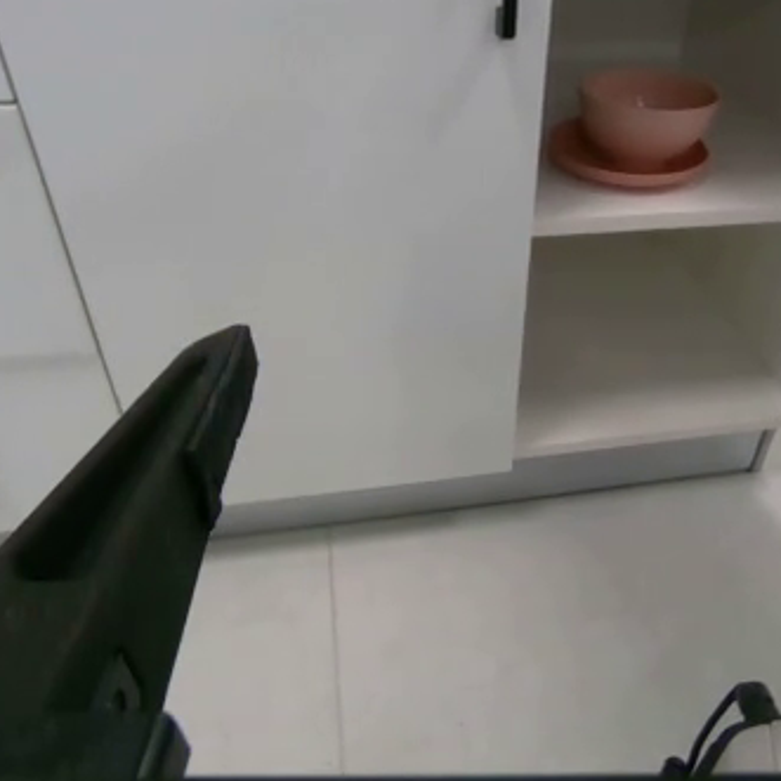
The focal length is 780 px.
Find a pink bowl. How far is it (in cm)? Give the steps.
Location: (624, 112)
Opposite edges: (581, 120), (711, 120)
Size in the image = 711 - 581 = 130 px
True size ≈ 13.1 cm
Depth = focal length * true size / size in the image = 780 * 13.1 / 130 = 78.6 cm
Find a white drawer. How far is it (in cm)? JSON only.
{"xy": [27, 416], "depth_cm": 71.8}
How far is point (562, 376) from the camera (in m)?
0.995
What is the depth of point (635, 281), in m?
1.139
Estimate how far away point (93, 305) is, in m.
0.664
